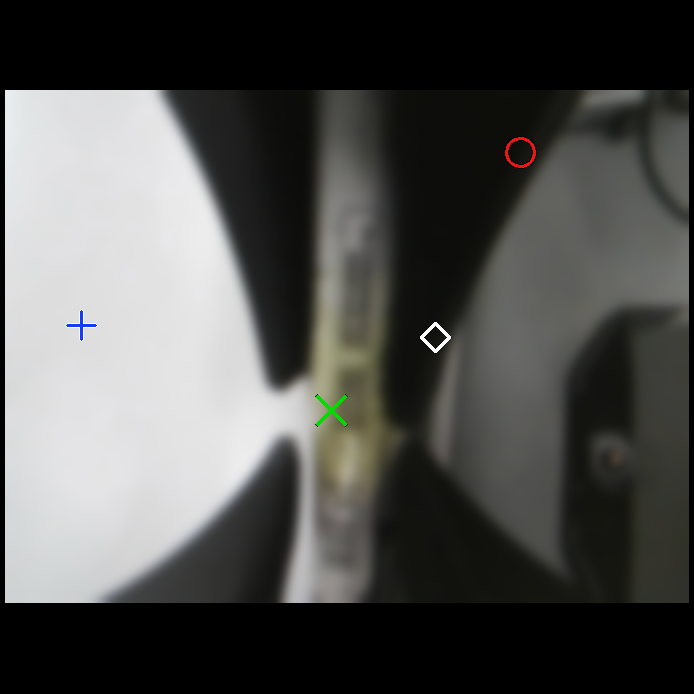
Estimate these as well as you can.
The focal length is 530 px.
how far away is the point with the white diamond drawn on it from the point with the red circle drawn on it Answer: 1.3 inches
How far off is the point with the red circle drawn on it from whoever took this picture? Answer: 2.8 inches
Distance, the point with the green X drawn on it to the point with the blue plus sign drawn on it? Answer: 6.1 inches
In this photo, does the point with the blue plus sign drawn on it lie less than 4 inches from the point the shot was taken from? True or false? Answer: false
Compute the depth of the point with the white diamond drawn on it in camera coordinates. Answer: 3.6 inches
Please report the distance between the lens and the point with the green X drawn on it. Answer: 4.0 inches
